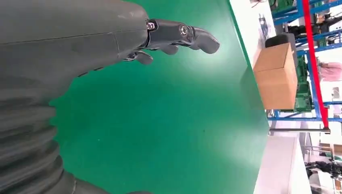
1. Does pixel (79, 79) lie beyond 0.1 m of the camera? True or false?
true
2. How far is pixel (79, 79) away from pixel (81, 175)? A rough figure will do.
Straight line: 0.13 m.
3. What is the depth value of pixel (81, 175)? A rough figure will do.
Around 0.23 m.
